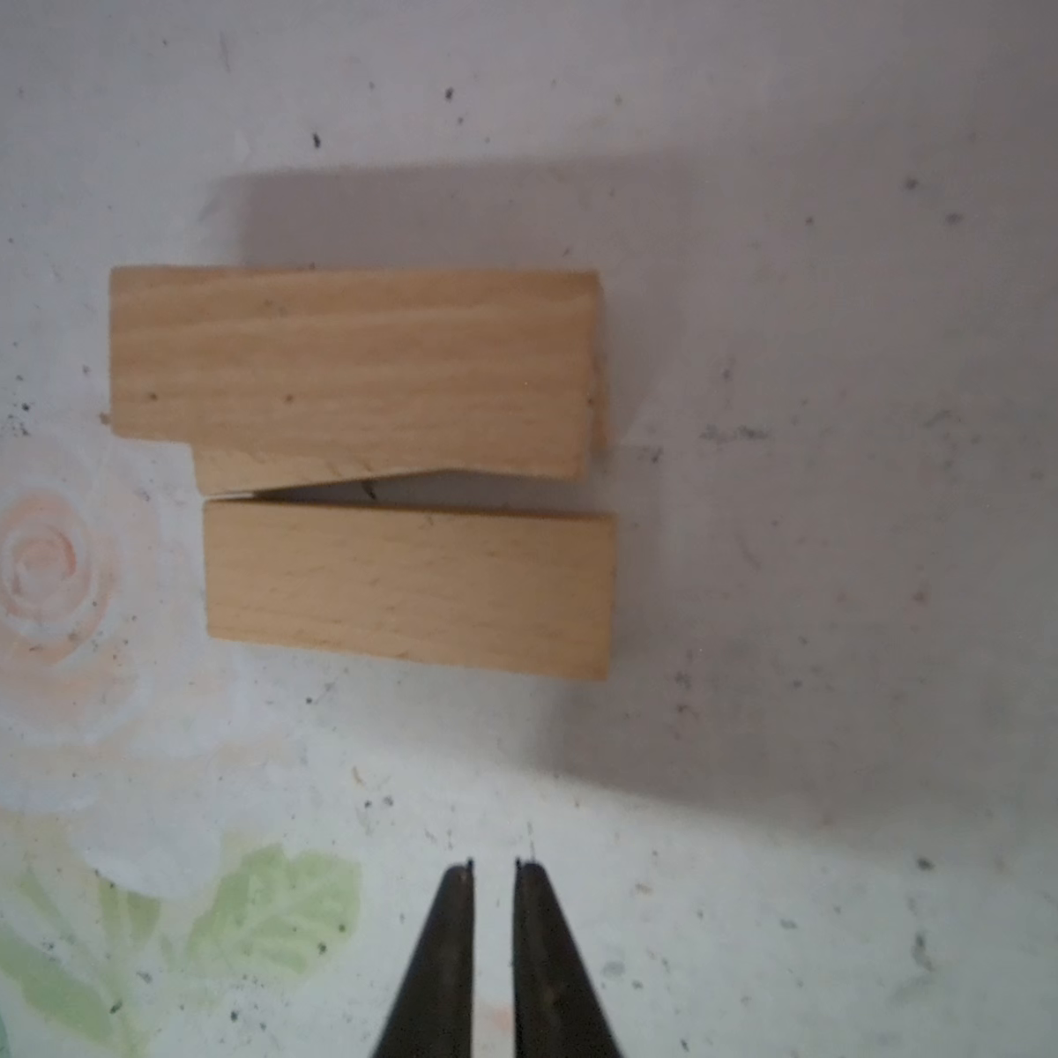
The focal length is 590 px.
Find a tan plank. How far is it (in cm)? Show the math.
Location: (393, 582)
Edge pixels: (404, 658), (410, 509)
Apparent size = sqrt((410 - 404)^2 + (658 - 509)^2) = 149 px
Physical size: about 2.4 cm
Depth = focal length * physical size / apparent size = 590 * 2.4 / 149 = 9.5 cm
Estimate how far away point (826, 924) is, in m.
0.105
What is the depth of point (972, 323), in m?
0.088
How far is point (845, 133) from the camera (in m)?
0.089
